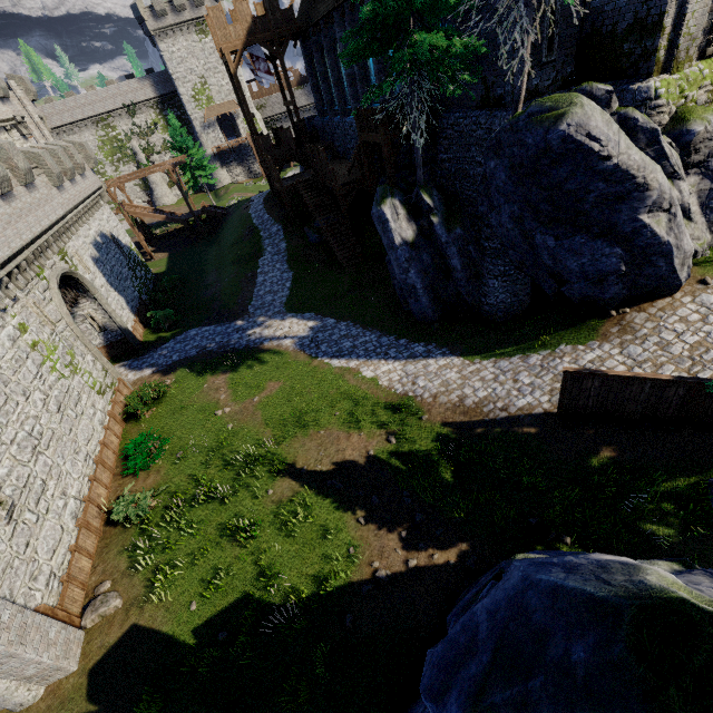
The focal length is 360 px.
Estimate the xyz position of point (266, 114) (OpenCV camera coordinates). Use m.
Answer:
(-14.73, -39.80, 58.56)

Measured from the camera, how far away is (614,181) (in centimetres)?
1012

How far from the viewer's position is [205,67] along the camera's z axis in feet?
169

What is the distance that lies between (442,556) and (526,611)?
4.92m

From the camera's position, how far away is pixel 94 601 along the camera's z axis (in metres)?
11.1

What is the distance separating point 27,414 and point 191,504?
6.55 metres

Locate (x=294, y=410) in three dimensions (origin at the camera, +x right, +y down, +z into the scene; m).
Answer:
(-2.76, 2.41, 15.92)

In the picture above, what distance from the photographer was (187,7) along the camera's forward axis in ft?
156

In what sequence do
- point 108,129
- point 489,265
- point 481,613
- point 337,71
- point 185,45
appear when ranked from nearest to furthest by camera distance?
point 481,613
point 489,265
point 337,71
point 185,45
point 108,129

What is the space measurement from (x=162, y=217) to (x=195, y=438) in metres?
32.8

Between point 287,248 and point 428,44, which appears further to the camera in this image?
point 287,248

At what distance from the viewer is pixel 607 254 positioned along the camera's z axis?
37.3 ft

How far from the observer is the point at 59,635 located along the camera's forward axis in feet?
32.2

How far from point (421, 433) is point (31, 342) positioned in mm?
16050

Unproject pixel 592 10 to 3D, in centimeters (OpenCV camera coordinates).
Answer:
(830, -1219, 1256)

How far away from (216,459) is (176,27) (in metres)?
61.8

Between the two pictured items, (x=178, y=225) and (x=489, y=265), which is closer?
(x=489, y=265)

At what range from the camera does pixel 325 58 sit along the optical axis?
2772 cm

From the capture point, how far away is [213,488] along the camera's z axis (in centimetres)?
1337

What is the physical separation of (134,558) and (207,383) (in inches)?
349

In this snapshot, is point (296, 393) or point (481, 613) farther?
point (296, 393)

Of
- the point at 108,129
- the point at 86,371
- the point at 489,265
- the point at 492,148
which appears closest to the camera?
the point at 492,148

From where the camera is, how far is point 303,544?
434 inches
